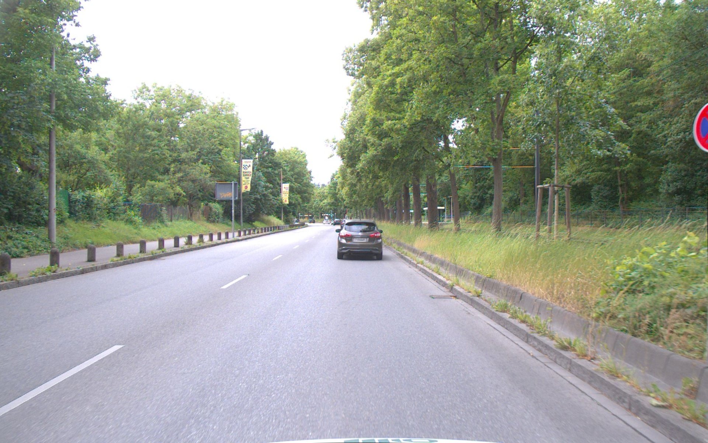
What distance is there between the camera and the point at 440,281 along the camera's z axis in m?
15.0

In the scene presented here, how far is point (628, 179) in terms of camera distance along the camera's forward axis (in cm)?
4077

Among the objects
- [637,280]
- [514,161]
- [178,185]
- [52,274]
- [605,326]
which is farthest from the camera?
[514,161]

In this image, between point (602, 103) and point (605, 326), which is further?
point (602, 103)

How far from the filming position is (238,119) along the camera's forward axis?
7204 cm

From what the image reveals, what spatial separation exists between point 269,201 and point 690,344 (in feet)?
245

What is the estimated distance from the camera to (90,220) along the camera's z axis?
31498 millimetres

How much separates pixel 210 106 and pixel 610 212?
50.1 m

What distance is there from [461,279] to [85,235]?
68.4ft

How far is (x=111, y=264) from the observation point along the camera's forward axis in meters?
19.5

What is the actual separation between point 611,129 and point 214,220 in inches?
1920

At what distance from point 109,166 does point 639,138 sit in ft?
124

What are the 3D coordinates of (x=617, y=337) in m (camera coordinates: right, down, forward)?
(2.72, 1.20, 6.29)

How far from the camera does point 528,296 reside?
371 inches

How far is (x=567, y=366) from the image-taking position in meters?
6.25

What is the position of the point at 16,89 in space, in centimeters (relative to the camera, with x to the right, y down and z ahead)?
(-1487, -530, 2578)

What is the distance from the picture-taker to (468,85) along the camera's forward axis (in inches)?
809

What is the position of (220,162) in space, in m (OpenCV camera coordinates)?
(-14.43, -5.51, 61.81)

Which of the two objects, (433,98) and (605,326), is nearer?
(605,326)

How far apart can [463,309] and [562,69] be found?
252 inches

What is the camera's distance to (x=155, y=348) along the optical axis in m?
6.88

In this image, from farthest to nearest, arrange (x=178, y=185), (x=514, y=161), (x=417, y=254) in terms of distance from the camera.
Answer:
1. (x=514, y=161)
2. (x=178, y=185)
3. (x=417, y=254)

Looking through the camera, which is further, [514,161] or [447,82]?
[514,161]
